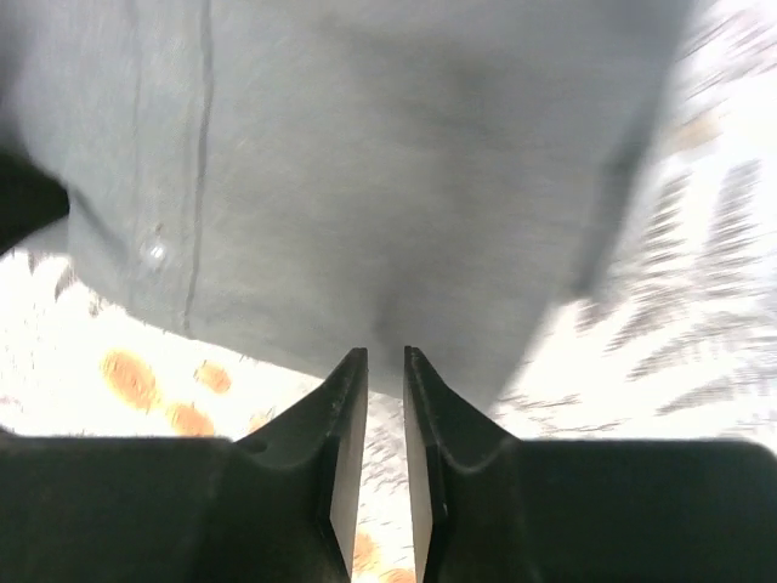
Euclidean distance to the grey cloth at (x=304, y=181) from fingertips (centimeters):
7.8
